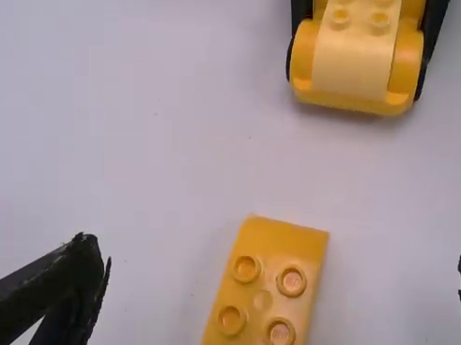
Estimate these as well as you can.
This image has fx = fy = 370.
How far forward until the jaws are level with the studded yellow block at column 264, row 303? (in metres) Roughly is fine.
approximately 0.01 m
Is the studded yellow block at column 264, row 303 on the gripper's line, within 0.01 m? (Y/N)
N
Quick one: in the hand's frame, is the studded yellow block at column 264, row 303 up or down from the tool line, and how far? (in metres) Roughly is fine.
down 0.03 m
